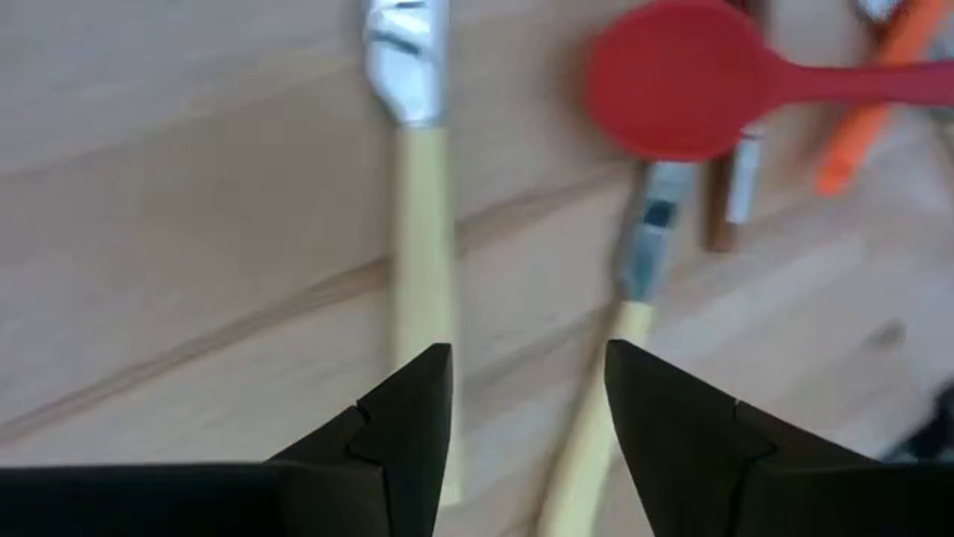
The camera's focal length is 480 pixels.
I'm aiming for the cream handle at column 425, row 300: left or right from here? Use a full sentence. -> Aligning the TCP with the cream handle at column 425, row 300 requires a shift to the left.
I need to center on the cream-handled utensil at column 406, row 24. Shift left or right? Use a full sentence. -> The cream-handled utensil at column 406, row 24 lies to the gripper's left.
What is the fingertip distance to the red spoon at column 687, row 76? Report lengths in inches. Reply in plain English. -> Straight-line range from the fingertips to the red spoon at column 687, row 76: 3.4 in.
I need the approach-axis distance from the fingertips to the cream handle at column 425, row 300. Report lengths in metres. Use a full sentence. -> The remaining forward travel before the fingers are even with the cream handle at column 425, row 300 is 0.023 m.
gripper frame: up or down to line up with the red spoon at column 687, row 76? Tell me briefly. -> Move up.
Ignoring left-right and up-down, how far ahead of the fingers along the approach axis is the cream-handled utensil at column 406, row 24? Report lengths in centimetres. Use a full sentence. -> Looking down the gripper's axis, the fingertips are behind the cream-handled utensil at column 406, row 24 by 2.5 cm.
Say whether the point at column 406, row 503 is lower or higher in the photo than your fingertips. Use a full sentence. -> In the photo, the point at column 406, row 503 appears lower than the fingertips.
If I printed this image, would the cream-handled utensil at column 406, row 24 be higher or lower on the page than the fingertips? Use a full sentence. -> The cream-handled utensil at column 406, row 24 is higher in the image.
